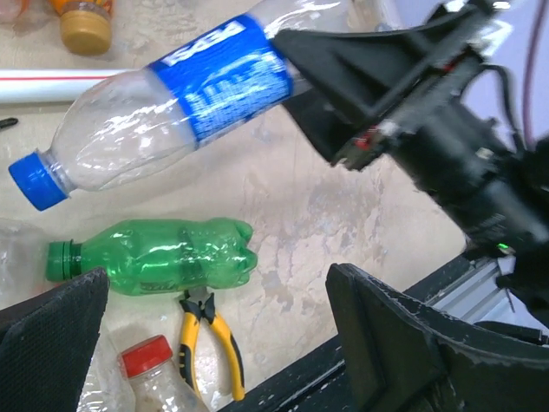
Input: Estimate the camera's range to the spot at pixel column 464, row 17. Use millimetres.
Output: 223
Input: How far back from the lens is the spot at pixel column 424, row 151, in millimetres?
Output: 247
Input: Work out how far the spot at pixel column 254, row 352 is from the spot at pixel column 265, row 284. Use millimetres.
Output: 68
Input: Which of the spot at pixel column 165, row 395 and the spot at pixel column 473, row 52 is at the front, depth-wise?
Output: spot at pixel column 473, row 52
